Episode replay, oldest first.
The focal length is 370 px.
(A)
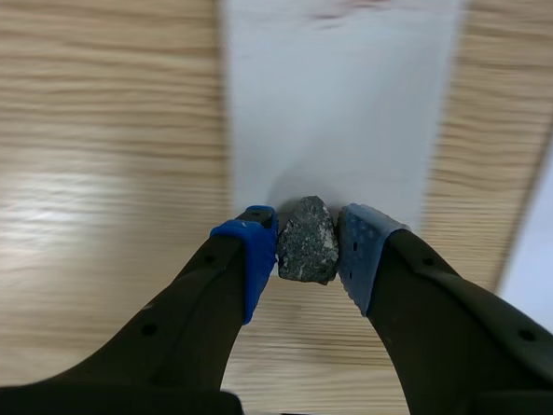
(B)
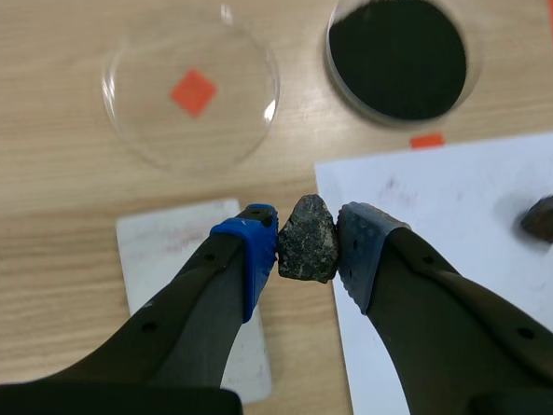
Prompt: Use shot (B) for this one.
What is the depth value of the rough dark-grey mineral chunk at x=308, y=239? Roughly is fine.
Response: 13 cm

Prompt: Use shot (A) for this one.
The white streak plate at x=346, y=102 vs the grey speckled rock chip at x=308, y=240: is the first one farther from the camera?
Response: no

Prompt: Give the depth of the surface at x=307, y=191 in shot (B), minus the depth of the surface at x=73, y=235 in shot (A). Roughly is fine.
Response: 6 cm

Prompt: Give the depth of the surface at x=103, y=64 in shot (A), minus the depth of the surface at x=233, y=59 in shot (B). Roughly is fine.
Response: -8 cm

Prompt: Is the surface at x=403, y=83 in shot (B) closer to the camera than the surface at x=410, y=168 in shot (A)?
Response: no

